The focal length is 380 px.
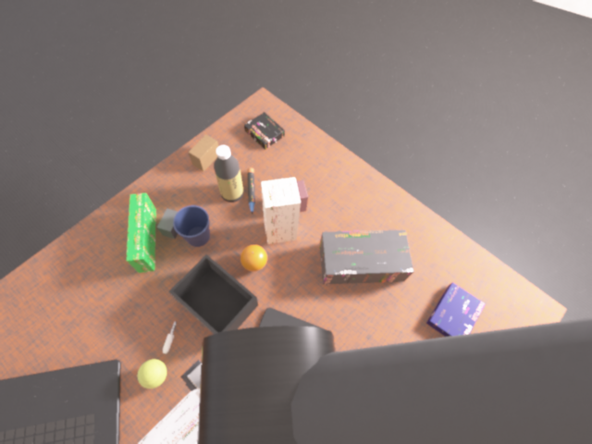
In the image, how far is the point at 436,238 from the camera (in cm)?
99.3

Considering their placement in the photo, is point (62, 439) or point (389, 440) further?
point (62, 439)

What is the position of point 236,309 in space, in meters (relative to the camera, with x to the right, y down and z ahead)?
(-0.139, 0.204, 0.885)

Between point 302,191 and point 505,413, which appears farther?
point 302,191

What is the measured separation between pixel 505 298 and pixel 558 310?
0.416 feet

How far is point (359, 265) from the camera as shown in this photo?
0.871 m

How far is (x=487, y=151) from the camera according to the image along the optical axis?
6.885ft

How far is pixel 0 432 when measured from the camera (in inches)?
29.43

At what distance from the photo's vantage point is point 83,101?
214.1 centimetres

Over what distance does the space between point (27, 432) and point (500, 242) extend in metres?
1.912

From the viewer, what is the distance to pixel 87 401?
77.9 cm

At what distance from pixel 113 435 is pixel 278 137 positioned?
2.687 ft

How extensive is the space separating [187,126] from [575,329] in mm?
2107

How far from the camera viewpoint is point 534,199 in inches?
77.52

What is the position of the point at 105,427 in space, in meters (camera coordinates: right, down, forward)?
(-0.381, 0.413, 0.759)

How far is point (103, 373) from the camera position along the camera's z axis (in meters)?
0.804

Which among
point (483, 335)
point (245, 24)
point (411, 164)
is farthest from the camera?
point (245, 24)
